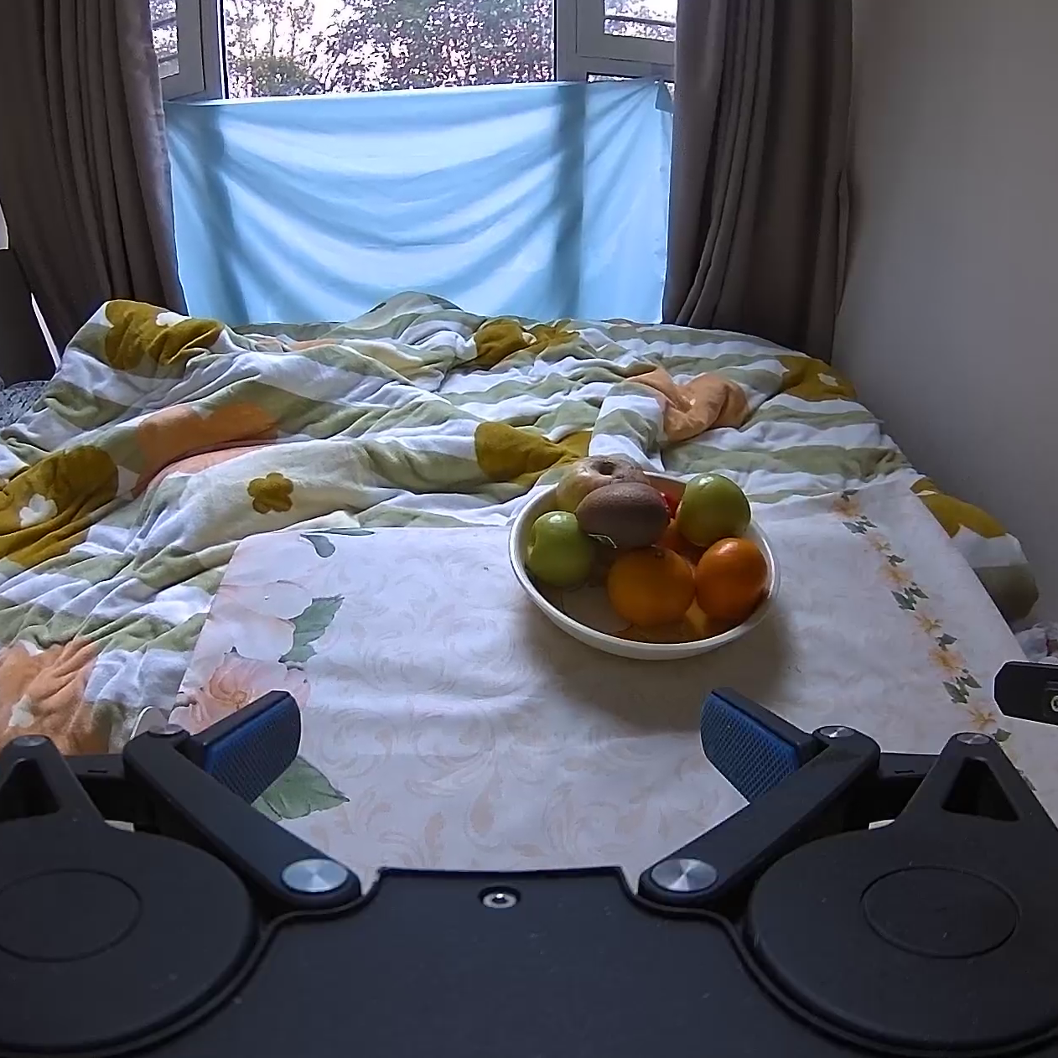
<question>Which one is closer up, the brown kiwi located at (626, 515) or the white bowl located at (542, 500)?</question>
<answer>the brown kiwi</answer>
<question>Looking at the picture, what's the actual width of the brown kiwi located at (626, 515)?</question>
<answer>0.043 metres</answer>
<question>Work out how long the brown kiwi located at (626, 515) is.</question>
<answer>0.061 metres</answer>
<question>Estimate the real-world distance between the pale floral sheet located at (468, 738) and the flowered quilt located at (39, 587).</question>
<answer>0.723 metres</answer>
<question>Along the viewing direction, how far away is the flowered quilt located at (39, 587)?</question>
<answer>0.709 metres</answer>
